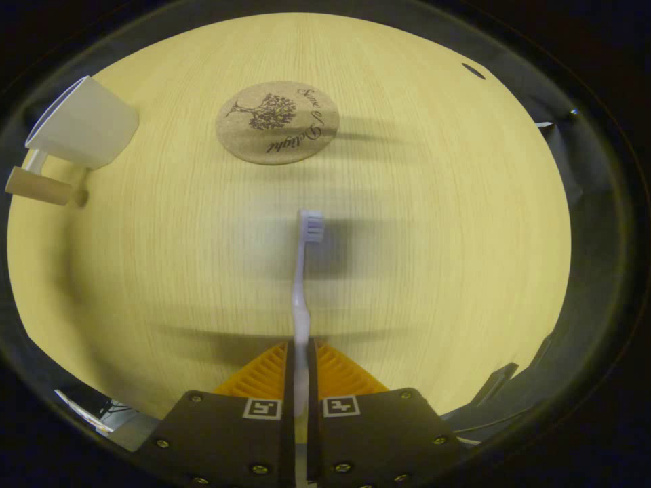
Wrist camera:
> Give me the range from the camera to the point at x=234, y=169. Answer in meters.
0.139 meters
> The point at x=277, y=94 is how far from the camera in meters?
0.142 meters
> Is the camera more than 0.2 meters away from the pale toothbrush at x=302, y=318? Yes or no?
no
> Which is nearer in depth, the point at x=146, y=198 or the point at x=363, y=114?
the point at x=146, y=198
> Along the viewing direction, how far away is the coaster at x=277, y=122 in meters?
0.144 meters
